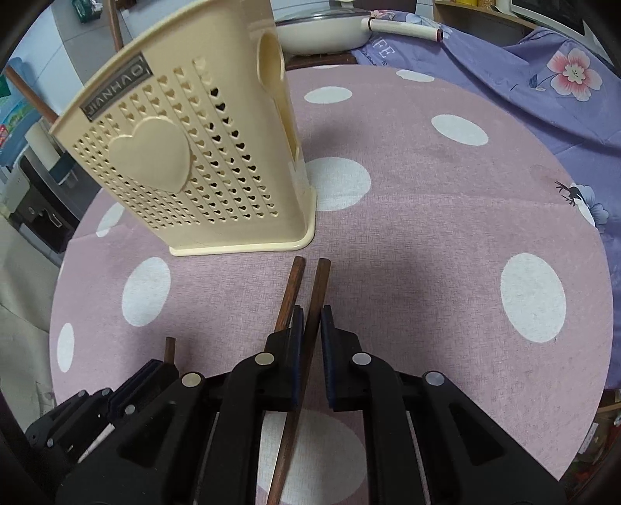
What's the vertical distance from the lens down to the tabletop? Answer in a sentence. The camera is 0.138 meters above the tabletop.
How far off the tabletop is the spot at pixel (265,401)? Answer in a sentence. Relative to the tabletop, the height of the spot at pixel (265,401) is 0.062 meters.
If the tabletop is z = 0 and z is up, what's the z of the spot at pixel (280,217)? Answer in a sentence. Measured up from the tabletop, the spot at pixel (280,217) is at 0.033 meters.
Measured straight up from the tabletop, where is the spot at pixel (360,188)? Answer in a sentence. Measured up from the tabletop, the spot at pixel (360,188) is at 0.000 meters.
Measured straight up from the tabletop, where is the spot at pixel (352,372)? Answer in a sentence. Measured up from the tabletop, the spot at pixel (352,372) is at 0.051 meters.
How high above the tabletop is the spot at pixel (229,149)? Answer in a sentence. Relative to the tabletop, the height of the spot at pixel (229,149) is 0.088 meters.
